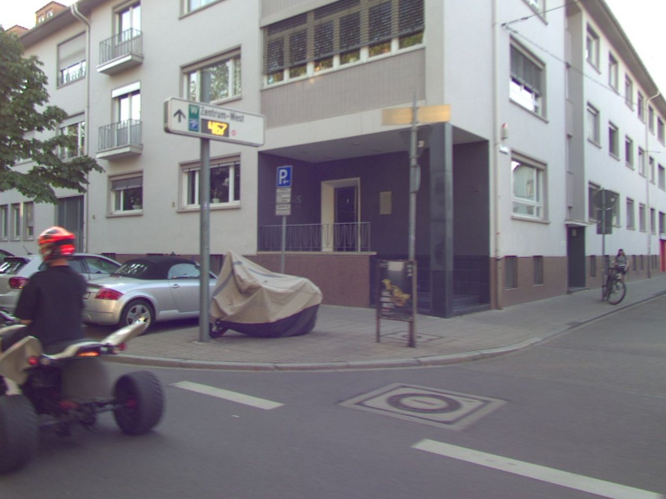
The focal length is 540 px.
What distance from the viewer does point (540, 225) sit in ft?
54.9

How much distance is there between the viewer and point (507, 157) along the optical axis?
47.9 feet

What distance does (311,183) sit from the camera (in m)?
16.5

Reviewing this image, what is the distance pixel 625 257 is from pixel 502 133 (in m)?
12.5

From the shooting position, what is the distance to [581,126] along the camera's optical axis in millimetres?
21116

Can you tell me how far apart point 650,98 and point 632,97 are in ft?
13.8

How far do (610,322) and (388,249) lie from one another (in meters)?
5.42

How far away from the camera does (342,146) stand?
14004 mm

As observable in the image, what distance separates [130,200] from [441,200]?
502 inches

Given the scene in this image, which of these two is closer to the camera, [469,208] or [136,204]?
[469,208]

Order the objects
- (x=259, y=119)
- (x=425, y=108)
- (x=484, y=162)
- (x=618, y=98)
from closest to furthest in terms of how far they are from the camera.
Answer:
1. (x=425, y=108)
2. (x=259, y=119)
3. (x=484, y=162)
4. (x=618, y=98)

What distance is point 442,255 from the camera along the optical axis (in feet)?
46.9

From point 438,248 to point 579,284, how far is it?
9.42 meters

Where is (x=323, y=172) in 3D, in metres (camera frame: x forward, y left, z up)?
(16.39, 0.31, 2.26)

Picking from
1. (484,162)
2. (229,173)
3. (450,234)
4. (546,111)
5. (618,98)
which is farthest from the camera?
(618,98)

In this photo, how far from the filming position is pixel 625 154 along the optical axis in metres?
28.0

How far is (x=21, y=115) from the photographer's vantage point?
38.7 feet

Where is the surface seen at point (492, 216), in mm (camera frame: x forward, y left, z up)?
(13624, -3804, 785)

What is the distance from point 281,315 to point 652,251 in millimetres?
31164

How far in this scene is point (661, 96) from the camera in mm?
34584

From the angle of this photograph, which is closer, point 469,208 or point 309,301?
point 309,301

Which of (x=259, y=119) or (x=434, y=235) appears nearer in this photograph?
(x=259, y=119)

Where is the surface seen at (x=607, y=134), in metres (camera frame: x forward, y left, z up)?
(24.72, -11.70, 4.83)
